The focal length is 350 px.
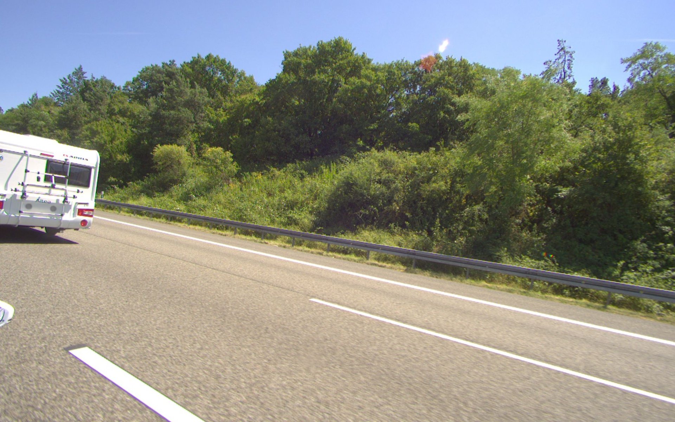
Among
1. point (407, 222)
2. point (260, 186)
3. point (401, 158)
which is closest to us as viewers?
point (407, 222)

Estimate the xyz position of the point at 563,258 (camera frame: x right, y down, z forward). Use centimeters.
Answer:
(886, 145, 1367)

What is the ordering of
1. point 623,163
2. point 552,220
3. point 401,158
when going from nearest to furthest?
point 623,163
point 552,220
point 401,158

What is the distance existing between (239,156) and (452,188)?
20408 mm

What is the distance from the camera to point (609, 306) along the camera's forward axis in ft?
33.2

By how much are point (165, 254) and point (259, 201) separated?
44.0 ft

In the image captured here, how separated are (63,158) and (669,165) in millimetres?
20122

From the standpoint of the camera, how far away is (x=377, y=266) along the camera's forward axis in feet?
44.0

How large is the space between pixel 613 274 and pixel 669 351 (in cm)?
757

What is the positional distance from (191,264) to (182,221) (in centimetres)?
1600

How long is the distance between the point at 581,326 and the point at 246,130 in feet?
111

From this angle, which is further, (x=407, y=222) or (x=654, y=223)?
(x=407, y=222)

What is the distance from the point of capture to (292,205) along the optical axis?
867 inches

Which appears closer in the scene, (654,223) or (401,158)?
(654,223)

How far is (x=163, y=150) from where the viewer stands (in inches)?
1174

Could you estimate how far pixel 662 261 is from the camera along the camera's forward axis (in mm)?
12388

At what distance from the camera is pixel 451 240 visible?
16.7 metres

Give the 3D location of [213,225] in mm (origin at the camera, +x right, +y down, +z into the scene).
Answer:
(-7916, 312, 21905)

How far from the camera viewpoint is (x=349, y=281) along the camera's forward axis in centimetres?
905

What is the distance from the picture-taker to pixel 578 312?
29.1 feet

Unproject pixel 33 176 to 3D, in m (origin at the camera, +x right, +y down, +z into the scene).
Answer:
(-6.46, -0.90, 7.33)

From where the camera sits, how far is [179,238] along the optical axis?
13.8 metres

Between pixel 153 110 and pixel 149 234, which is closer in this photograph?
pixel 149 234
